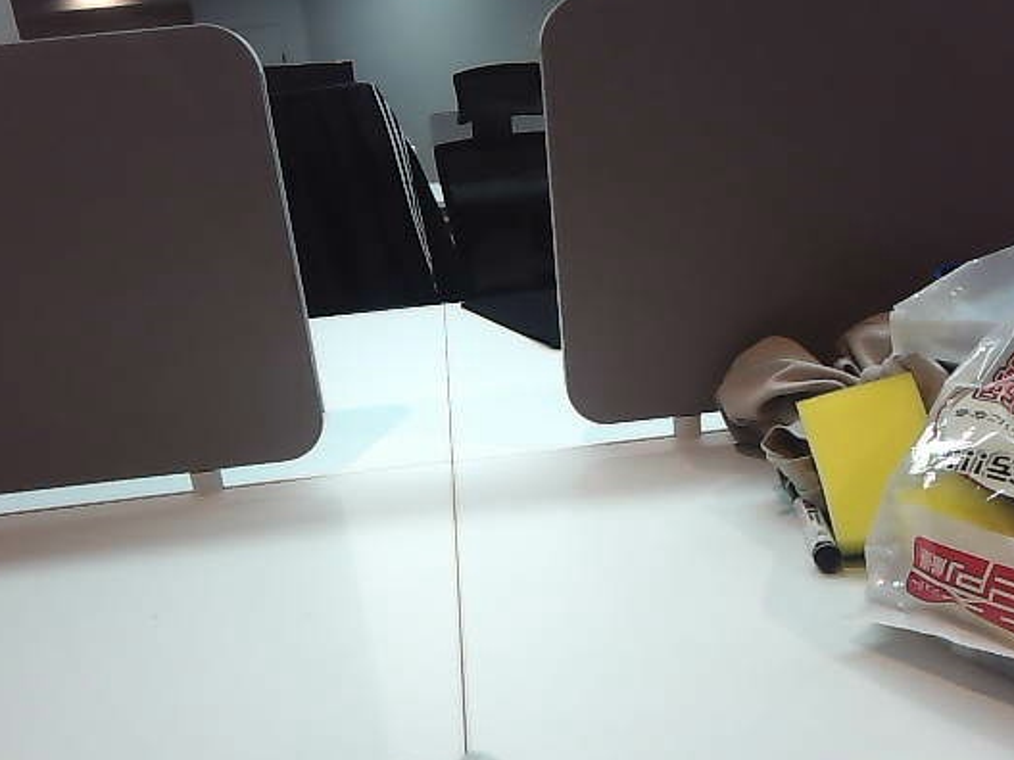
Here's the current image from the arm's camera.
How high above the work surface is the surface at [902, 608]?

Its height is 2.5 centimeters.

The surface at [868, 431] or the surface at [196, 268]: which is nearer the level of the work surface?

The surface at [868, 431] is lower.

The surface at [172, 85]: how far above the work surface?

Its height is 30.7 centimeters.

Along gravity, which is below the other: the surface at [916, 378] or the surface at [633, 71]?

The surface at [916, 378] is lower.

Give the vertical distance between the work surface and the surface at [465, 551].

It's 0.0 centimeters up.

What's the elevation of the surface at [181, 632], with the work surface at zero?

It's 0.0 centimeters up.

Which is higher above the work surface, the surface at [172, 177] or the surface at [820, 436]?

It's the surface at [172, 177].

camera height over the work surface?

The camera is at 25.7 centimeters.

